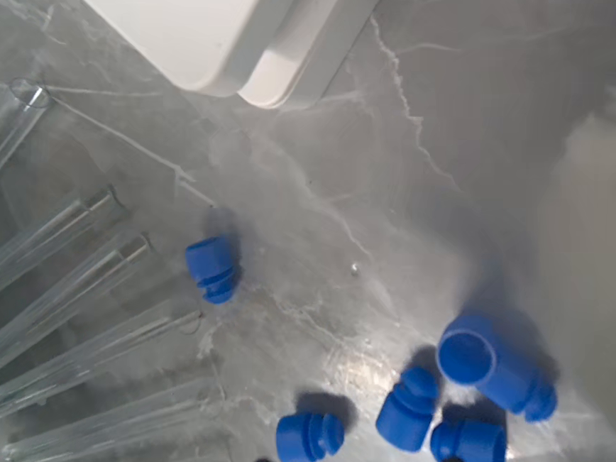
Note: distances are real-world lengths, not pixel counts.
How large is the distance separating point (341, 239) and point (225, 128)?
0.06 metres

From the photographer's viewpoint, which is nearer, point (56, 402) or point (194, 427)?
point (194, 427)

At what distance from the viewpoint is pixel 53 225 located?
0.720ft

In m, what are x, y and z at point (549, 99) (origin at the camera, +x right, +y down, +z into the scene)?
(0.065, -0.033, 0.123)

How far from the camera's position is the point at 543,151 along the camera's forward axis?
0.13 meters

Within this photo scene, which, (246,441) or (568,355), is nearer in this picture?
(568,355)

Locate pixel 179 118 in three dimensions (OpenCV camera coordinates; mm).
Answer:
(-47, -39, 180)

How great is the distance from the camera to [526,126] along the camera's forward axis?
0.13m

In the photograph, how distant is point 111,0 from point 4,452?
9.41 inches

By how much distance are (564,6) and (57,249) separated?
0.21m

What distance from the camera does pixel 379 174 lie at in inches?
5.82

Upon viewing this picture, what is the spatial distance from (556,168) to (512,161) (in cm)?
1.1

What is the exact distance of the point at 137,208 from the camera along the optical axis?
196 mm

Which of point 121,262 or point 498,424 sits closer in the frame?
point 498,424

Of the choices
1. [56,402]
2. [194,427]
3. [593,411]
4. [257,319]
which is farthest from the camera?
[56,402]

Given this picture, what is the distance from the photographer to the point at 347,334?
16.1cm

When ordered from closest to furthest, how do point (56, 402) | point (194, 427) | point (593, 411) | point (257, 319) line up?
point (593, 411) → point (257, 319) → point (194, 427) → point (56, 402)

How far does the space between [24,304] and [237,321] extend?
121mm

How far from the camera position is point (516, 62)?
0.13m

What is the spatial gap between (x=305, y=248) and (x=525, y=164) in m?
0.07

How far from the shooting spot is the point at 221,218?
7.00 inches

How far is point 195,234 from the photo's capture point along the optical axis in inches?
7.26

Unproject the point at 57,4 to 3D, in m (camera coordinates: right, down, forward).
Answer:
(-0.101, -0.087, 0.200)
